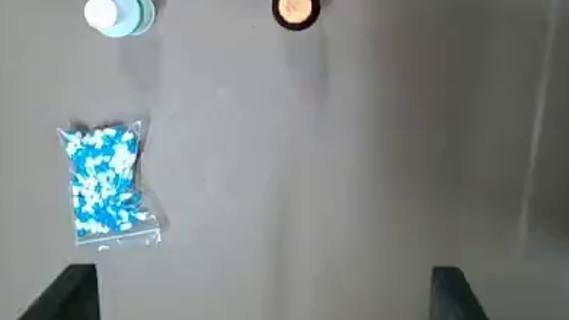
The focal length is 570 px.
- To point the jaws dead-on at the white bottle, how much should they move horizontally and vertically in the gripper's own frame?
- left by 6 in and up by 3 in
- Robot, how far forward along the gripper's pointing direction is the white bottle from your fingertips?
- 14 in
